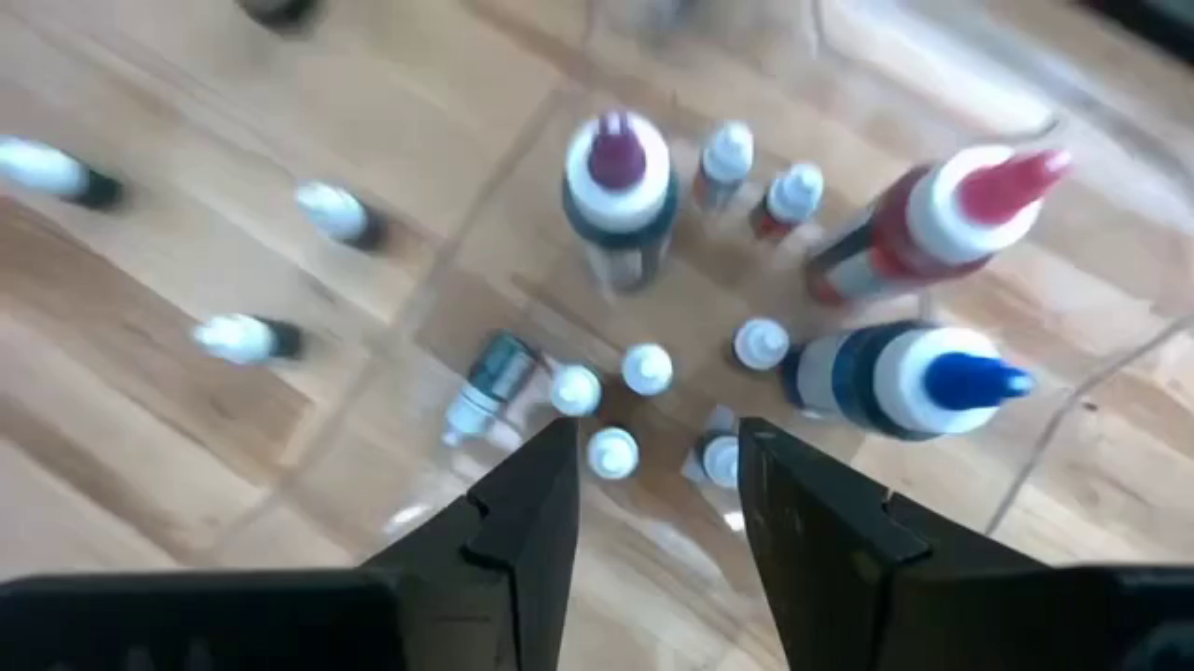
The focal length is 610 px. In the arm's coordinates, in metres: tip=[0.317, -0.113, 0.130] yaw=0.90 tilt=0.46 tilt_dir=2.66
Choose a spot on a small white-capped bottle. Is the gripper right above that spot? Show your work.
Small white-capped bottle: at (648, 371)
Where the gripper would land: (662, 412)
Gap right in the picture ≈ -0.005 m
Gap up in the picture ≈ 0.015 m
Picture right, in the arm's axes = (cos(yaw), sin(yaw)) = (cos(0.90), sin(0.90)) = (0.622, 0.783)
Picture up, in the arm's axes = (-sin(yaw), cos(yaw)) = (-0.783, 0.622)
Move = gap right * picture right + gap up * picture up = -0.005 * (0.622, 0.783) + 0.015 * (-0.783, 0.622) = (-0.015, 0.005) m
Target = tip + move = (0.317, -0.113) + (-0.015, 0.005) = (0.302, -0.108) m
Length of the move = sqrt((-0.015)^2 + 0.005^2) = 0.016 m
Lined up (within 0.02 m)? 0.016 < 0.02, so yes
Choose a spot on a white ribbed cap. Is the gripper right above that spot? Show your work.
White ribbed cap: at (573, 381)
Where the gripper would land: (662, 412)
Gap right in the picture ≈ -0.031 m
Gap up in the picture ≈ 0.013 m
Picture right, in the arm's axes = (cos(yaw), sin(yaw)) = (cos(0.90), sin(0.90)) = (0.622, 0.783)
Picture up, in the arm's axes = (-sin(yaw), cos(yaw)) = (-0.783, 0.622)
Move = gap right * picture right + gap up * picture up = -0.031 * (0.622, 0.783) + 0.013 * (-0.783, 0.622) = (-0.029, -0.016) m
Target = tip + move = (0.317, -0.113) + (-0.029, -0.016) = (0.288, -0.129) m
Length of the move = sqrt((-0.029)^2 + (-0.016)^2) = 0.033 m
Lined up (within 0.02 m)? 0.033 >= 0.02, so no
